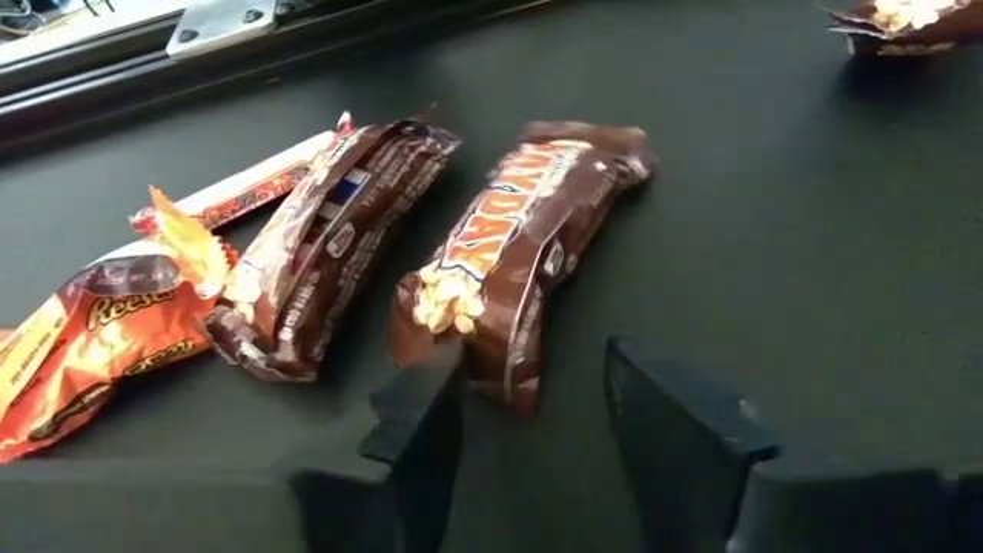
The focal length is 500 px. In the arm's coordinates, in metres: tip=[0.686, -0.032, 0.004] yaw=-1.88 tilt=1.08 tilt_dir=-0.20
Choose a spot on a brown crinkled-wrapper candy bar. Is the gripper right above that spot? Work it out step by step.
Brown crinkled-wrapper candy bar: pixel (515, 248)
Going straight down, the gripper lands at: (541, 368)
Offset right in the image: about -0.001 m
Offset up in the image: about 0.017 m
Image right, in the arm's axes = (cos(yaw), sin(yaw)) = (cos(-1.88), sin(-1.88)) = (-0.304, -0.953)
Image up, in the arm's axes = (-sin(yaw), cos(yaw)) = (0.953, -0.304)
Move = offset right * image right + offset up * image up = -0.001 * (-0.304, -0.953) + 0.017 * (0.953, -0.304) = (0.017, -0.004) m
Target = tip + move = (0.686, -0.032) + (0.017, -0.004) = (0.703, -0.036) m
Distance to move = sqrt(0.017^2 + (-0.004)^2) = 0.017 m
Lined up (within 0.02 m)? 0.017 < 0.02, so yes
